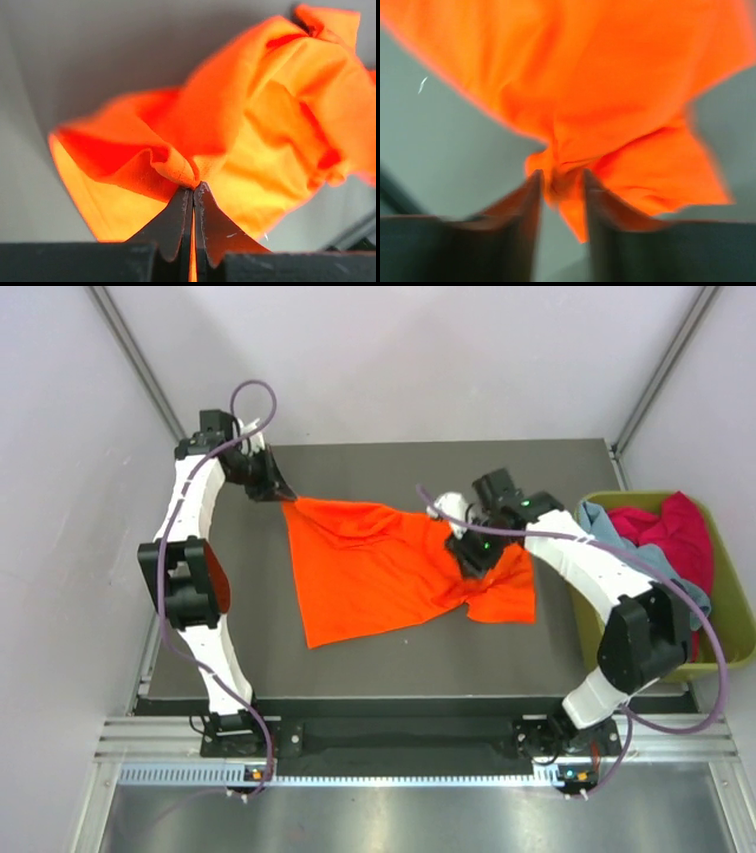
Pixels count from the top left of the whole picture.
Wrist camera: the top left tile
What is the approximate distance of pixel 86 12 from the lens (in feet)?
0.836

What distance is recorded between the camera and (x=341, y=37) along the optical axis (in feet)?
1.383

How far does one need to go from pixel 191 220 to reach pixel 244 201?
0.344 m

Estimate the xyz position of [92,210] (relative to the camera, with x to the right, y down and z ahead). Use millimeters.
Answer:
(-94, 69, 309)

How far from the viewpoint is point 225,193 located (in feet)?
1.334

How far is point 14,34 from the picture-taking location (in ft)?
0.761

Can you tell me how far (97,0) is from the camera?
0.843 feet

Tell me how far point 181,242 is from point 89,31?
229 millimetres

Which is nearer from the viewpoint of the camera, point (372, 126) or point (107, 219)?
point (107, 219)

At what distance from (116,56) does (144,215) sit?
17.1 centimetres

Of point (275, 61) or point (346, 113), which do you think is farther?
point (346, 113)

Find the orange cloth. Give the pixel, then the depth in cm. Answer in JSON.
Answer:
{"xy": [267, 116], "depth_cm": 40.7}

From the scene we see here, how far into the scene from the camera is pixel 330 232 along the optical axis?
0.619 m

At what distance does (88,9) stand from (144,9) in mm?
50

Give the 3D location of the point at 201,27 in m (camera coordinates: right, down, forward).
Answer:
(0.014, -0.115, 0.318)

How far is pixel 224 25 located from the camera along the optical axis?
333mm

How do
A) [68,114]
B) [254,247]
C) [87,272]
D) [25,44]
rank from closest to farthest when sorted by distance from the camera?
[87,272]
[254,247]
[25,44]
[68,114]

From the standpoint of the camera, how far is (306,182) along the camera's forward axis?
47.8 cm
